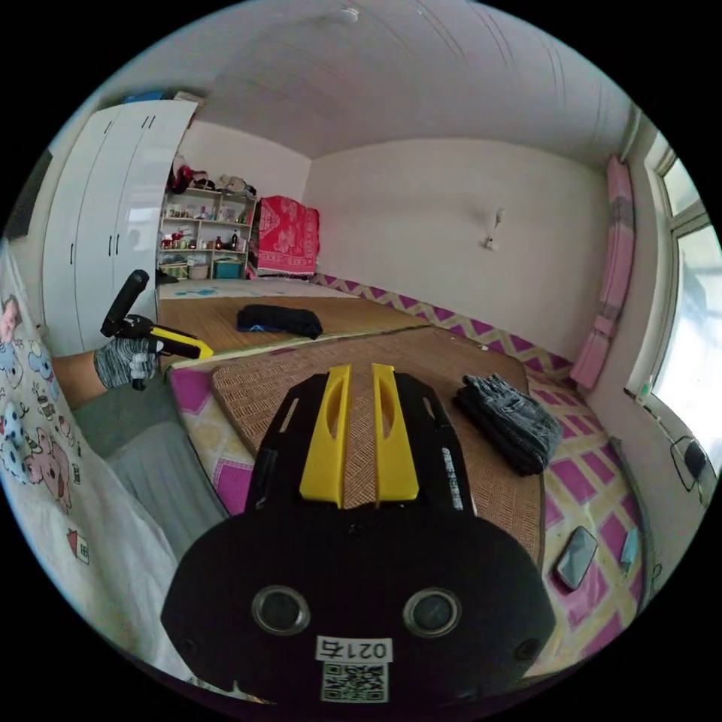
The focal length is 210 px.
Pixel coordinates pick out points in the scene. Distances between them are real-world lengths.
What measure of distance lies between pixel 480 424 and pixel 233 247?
139.51 inches

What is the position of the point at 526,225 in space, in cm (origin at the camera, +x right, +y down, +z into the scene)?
(175.4, -151.9, 158.4)

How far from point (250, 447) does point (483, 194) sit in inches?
118.75

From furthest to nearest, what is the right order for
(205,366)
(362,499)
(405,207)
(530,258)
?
1. (405,207)
2. (530,258)
3. (205,366)
4. (362,499)

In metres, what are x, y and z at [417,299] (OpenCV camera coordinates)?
(0.683, -0.833, 2.527)

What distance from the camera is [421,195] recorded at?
2177 mm

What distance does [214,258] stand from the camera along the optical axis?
2.465m

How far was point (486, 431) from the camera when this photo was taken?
54.4 cm

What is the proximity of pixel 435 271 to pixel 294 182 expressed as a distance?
316.1cm

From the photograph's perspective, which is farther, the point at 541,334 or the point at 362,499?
the point at 541,334

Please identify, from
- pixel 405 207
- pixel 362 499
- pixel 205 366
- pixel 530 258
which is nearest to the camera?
pixel 362 499

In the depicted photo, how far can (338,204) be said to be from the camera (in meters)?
2.872

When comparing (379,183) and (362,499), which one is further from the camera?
(379,183)

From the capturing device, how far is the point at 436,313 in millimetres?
2425

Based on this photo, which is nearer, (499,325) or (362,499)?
(362,499)

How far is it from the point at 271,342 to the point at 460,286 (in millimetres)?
2212

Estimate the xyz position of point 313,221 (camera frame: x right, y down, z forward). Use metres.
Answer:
(-0.819, -2.440, 3.062)

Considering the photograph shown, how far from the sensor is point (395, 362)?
0.866 meters

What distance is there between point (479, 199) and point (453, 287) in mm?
1148

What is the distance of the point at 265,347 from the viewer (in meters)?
0.719

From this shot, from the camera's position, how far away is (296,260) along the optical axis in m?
3.006

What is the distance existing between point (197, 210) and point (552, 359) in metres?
4.865

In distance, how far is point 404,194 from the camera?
90.06 inches
